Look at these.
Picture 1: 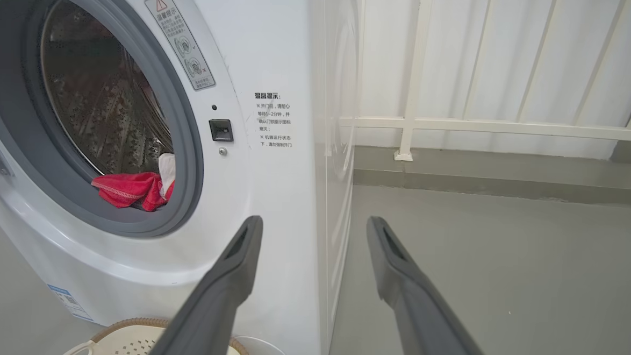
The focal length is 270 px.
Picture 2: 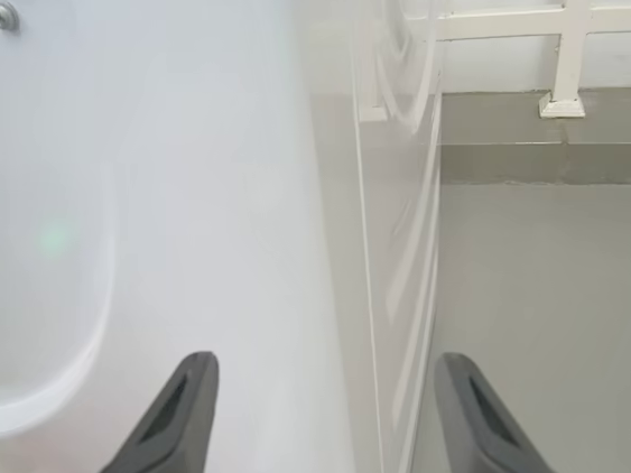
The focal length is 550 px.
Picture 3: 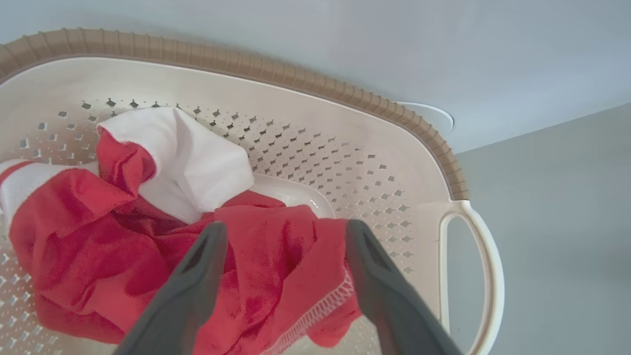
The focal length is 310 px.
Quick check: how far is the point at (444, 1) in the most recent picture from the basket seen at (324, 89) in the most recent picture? The basket seen at (324, 89) in the most recent picture lies at a distance from the point at (444, 1) in the most recent picture of about 3.1 inches.
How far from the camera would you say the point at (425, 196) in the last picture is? The estimated depth of the point at (425, 196) in the last picture from the camera is 8.3 inches.
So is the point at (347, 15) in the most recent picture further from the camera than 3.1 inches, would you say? yep
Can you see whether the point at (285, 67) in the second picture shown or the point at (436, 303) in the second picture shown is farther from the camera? Between the point at (285, 67) in the second picture shown and the point at (436, 303) in the second picture shown, the object deeper in the scene is the point at (436, 303) in the second picture shown.
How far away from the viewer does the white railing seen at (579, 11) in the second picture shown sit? The distance from the camera to the white railing seen at (579, 11) in the second picture shown comes out to 38.1 inches.
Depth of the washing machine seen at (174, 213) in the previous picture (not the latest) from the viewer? Looking through the camera, the washing machine seen at (174, 213) in the previous picture (not the latest) is about 7.3 inches away.
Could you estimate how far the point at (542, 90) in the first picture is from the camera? The point at (542, 90) in the first picture appears at a camera distance of 40.7 inches.
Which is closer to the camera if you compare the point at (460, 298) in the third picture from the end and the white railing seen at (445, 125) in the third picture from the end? Comparing the point at (460, 298) in the third picture from the end and the white railing seen at (445, 125) in the third picture from the end, the smaller distance from the camera belongs to the point at (460, 298) in the third picture from the end.
